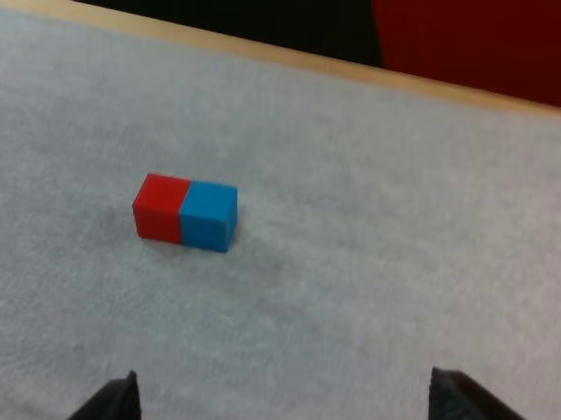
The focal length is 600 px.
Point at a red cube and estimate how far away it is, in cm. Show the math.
Position in the image: (161, 195)
Opposite edges: (154, 239), (164, 176)
Size in pixels = sqrt((164 - 154)**2 + (239 - 176)**2) = 64 px
Actual size ~ 5.4 cm
Depth = focal length * actual size / size in pixels = 600 * 5.4 / 64 = 50.6 cm
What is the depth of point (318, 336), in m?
0.463
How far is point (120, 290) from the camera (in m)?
0.485
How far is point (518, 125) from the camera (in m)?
0.630
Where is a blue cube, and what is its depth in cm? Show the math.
Position in the image: (209, 205)
Opposite edges: (203, 248), (213, 183)
Size in pixels = sqrt((213 - 203)**2 + (248 - 183)**2) = 66 px
Actual size ~ 5.5 cm
Depth = focal length * actual size / size in pixels = 600 * 5.5 / 66 = 50.0 cm
